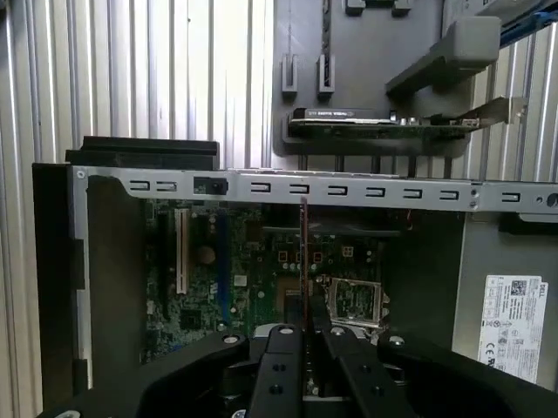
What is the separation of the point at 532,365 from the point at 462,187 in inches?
5.49

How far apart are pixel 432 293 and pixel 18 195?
0.412 metres

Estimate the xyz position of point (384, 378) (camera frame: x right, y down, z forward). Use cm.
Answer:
(2.6, 4.1, 8.5)

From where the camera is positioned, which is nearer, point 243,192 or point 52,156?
point 243,192

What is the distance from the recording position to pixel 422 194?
19.9cm

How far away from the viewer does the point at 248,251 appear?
0.361 metres

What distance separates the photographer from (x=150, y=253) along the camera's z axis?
35.9cm

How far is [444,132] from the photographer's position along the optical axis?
1.010ft

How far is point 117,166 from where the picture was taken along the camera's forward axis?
0.677 feet

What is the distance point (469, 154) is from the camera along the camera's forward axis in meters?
0.367

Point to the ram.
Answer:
[304,262]

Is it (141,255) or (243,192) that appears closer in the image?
(243,192)

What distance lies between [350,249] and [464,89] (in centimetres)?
20.4

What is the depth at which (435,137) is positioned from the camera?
0.335 m

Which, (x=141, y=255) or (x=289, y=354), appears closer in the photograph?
(x=289, y=354)

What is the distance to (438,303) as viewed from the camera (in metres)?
0.248

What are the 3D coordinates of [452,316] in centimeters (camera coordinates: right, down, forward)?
(11.6, 6.9, 22.9)

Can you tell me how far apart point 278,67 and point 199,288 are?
0.242m
